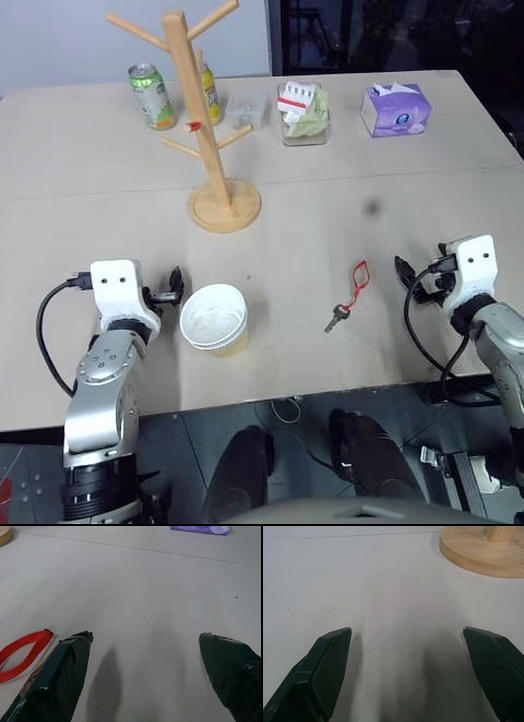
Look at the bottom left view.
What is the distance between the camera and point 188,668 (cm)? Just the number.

11.9

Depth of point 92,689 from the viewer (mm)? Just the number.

106

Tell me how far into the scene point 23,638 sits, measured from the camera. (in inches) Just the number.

5.3

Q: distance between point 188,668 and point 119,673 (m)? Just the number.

0.051

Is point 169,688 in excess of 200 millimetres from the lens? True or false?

False.

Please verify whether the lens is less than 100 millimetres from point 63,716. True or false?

True.

